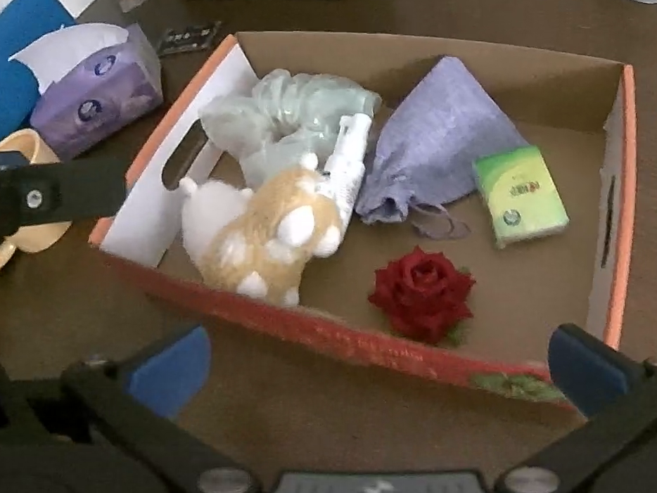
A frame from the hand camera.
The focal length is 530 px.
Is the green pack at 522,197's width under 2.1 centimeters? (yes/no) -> no
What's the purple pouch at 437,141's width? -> I'd put it at 7.7 centimeters.
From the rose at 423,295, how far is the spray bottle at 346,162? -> Looks like 11.6 centimeters.
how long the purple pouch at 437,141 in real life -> It comes to about 13.0 centimeters.
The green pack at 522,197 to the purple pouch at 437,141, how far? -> About 7.0 centimeters.
